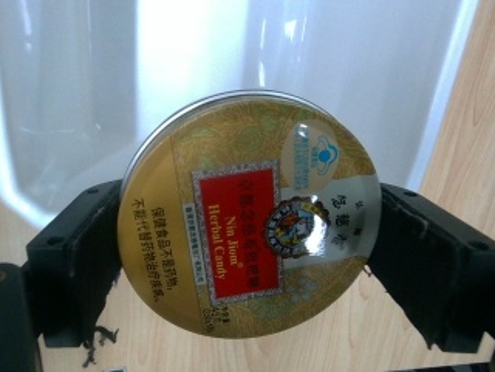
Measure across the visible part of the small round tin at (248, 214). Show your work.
Real size ≈ 5.7 cm
Opposite edges: (119, 214), (379, 214)
Size in pixels = 379 − 119 = 260 px
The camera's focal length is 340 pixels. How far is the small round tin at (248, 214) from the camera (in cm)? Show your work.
Depth = focal length × real size / size in pixels = 340 × 5.7 / 260 = 7.5 cm
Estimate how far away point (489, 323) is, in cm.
6.6
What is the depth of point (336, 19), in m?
0.241
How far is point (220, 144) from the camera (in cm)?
6.6
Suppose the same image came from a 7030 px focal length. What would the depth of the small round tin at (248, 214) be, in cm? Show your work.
Depth = focal length × real size / size in pixels = 7030 × 5.7 / 260 = 154.1 cm
